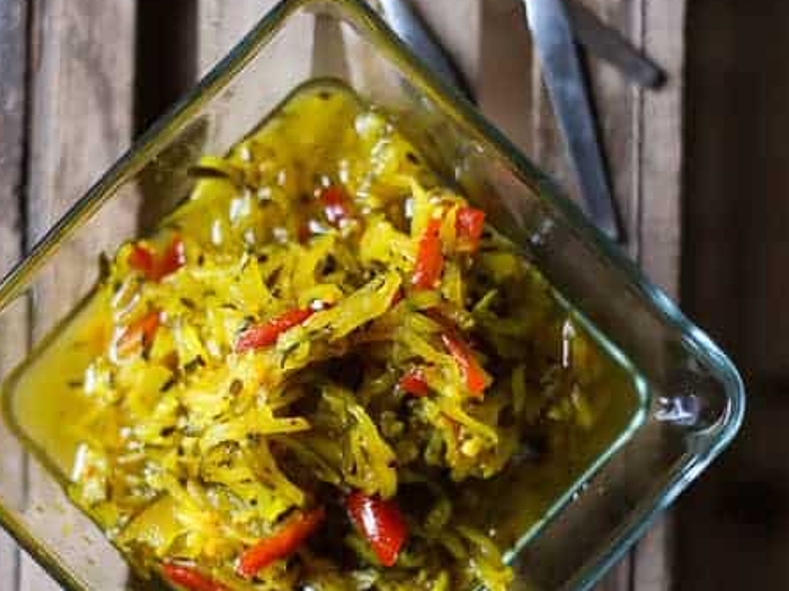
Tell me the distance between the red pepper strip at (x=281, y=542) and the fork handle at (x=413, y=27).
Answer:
17 cm.
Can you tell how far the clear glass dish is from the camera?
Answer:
56 cm.
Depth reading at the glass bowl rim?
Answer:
55 cm.
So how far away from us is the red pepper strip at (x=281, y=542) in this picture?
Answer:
52 cm.
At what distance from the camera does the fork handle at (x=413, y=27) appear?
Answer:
60 cm.
